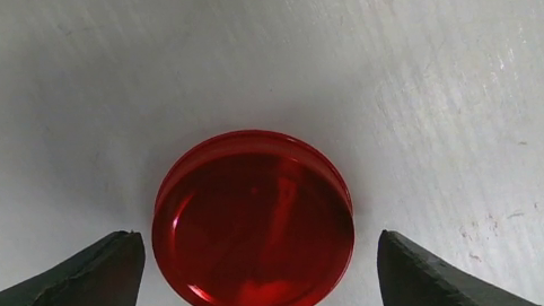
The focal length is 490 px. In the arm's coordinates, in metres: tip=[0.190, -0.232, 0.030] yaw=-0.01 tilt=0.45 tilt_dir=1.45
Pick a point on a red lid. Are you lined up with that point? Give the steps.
Red lid: at (254, 206)
Going straight down, the gripper lands at: (257, 242)
Offset right in the image ≈ 0.000 m
Offset up in the image ≈ 0.013 m
Image right, in the arm's axes = (cos(yaw), sin(yaw)) = (cos(-0.01), sin(-0.01)) = (1.000, -0.010)
Image up, in the arm's axes = (-sin(yaw), cos(yaw)) = (0.010, 1.000)
Move = offset right × image right + offset up × image up = 0.000 × (1.000, -0.010) + 0.013 × (0.010, 1.000) = (0.000, 0.013) m
New position = tip + move = (0.190, -0.232) + (0.000, 0.013) = (0.190, -0.219) m
Distance to move = √(0.000² + 0.013²) = 0.013 m
Lined up (within 0.02 m)? 0.013 < 0.02, so yes
